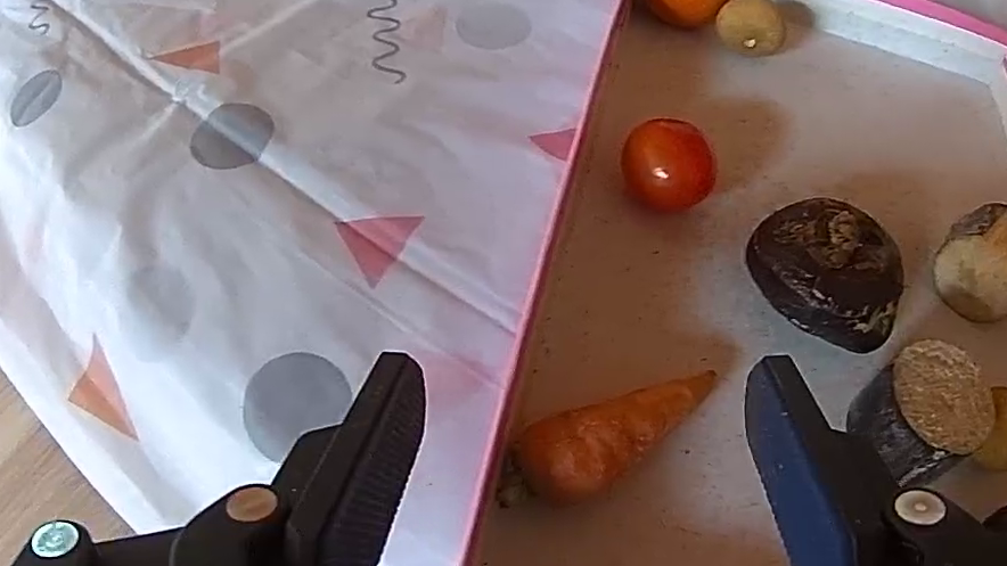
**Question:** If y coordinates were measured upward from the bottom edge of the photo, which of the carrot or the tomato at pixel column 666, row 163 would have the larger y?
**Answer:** The tomato.

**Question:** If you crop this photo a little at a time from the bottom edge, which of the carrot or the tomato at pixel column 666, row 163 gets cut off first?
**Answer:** The carrot.

